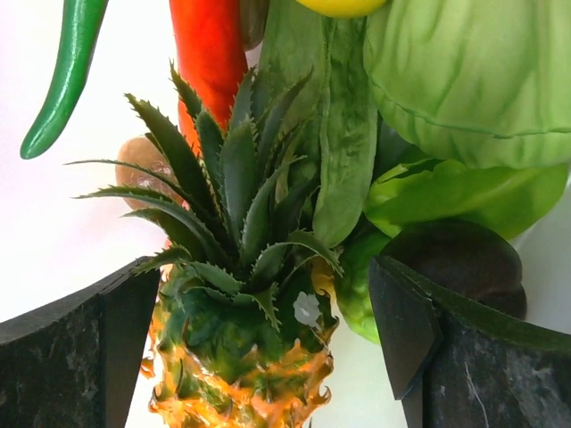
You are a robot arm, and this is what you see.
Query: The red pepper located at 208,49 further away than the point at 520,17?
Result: yes
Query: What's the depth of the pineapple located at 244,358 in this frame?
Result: 15.3 centimetres
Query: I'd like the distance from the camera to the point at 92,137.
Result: 27.3 centimetres
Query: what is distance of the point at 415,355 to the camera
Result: 10.3 centimetres
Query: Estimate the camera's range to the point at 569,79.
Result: 9.5 centimetres
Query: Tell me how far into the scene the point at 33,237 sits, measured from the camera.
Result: 25.7 centimetres
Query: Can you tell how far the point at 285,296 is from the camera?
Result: 16.9 centimetres
